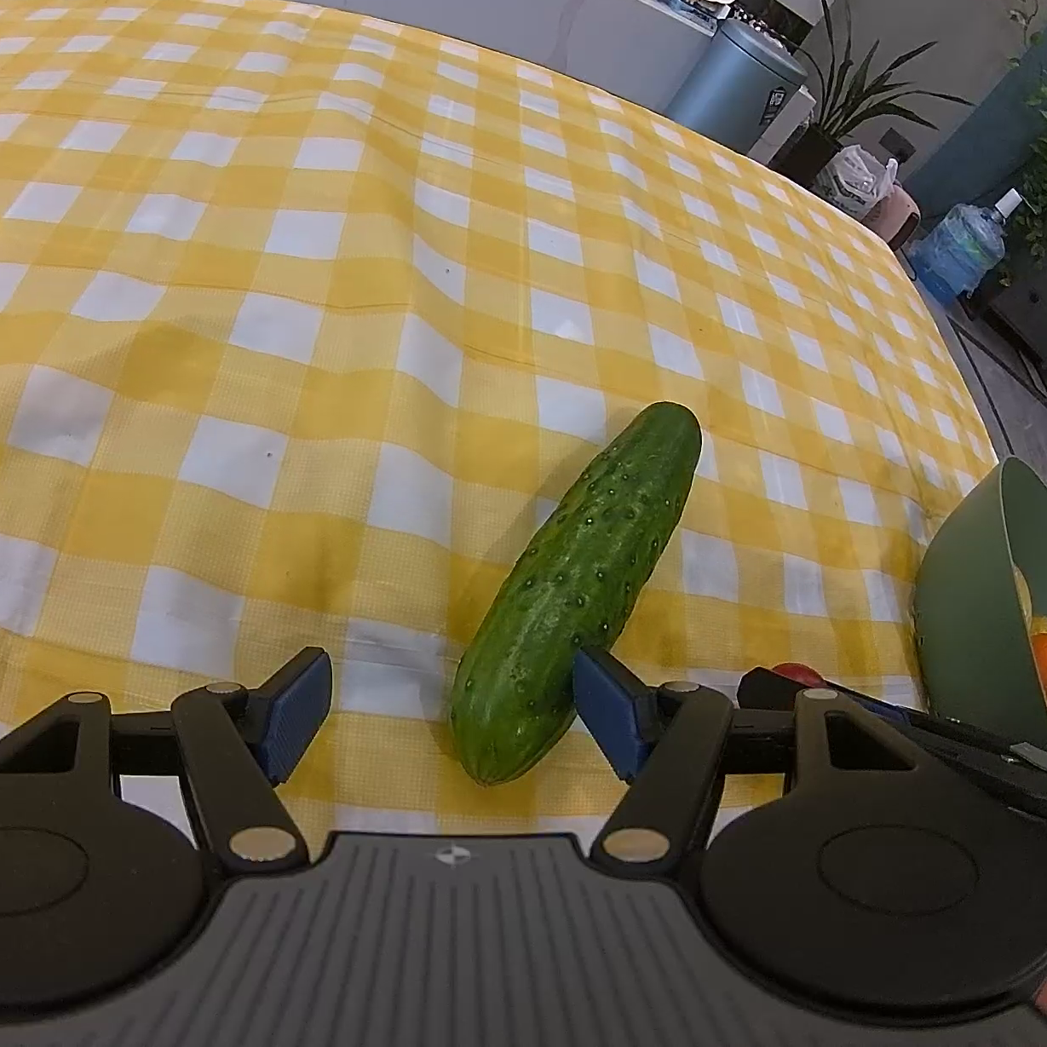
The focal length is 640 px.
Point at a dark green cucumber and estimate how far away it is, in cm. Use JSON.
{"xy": [569, 595], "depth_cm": 17.5}
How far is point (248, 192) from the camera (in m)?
0.25
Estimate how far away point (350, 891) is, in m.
0.05
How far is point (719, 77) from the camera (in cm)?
119.5
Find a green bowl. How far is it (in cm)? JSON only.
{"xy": [976, 660], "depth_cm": 21.8}
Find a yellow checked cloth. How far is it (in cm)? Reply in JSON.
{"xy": [191, 337], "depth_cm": 20.8}
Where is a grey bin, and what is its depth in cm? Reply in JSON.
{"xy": [744, 79], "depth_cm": 115.3}
